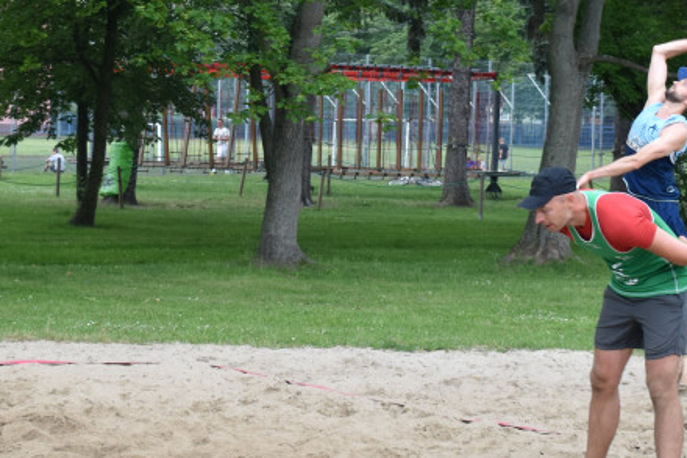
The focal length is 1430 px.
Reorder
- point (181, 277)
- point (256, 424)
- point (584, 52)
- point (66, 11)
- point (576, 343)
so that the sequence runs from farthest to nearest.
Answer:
point (66, 11) > point (584, 52) > point (181, 277) > point (576, 343) > point (256, 424)

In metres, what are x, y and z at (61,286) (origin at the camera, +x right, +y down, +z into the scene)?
(-3.35, 0.68, 16.92)

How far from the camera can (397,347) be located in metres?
12.4

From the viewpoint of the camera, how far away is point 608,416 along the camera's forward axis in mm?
7629

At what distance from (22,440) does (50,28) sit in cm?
2008

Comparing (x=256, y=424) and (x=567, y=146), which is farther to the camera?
(x=567, y=146)

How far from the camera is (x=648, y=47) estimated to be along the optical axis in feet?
85.8

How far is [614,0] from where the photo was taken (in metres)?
26.6

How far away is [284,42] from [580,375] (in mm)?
8540

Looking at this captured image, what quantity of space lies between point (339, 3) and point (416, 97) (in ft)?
112

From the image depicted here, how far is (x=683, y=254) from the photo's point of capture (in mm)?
6986

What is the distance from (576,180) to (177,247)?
15.5m

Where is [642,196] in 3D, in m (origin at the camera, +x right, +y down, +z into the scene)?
(1.77, -0.20, 8.55)

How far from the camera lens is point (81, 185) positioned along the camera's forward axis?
29.4 meters

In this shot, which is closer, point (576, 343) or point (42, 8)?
point (576, 343)

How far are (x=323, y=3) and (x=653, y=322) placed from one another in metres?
13.4

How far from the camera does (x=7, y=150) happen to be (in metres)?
58.4

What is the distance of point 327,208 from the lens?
114 ft

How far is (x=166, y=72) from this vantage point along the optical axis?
28827 millimetres

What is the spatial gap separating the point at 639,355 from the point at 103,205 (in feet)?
76.4

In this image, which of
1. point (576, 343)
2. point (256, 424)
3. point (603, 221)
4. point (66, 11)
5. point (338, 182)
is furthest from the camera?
point (338, 182)

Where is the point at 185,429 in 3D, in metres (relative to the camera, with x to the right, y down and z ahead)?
(-0.96, 1.20, 8.73)

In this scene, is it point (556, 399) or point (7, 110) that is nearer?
point (556, 399)
